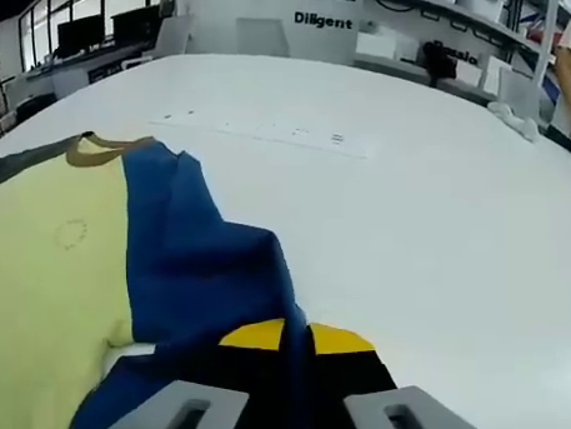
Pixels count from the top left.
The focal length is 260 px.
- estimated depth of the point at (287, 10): 1.841 meters
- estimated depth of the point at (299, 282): 0.150 meters
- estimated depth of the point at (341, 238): 0.178 meters
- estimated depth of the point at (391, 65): 1.488 meters
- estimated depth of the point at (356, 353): 0.081 meters
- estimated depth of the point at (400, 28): 1.704 meters
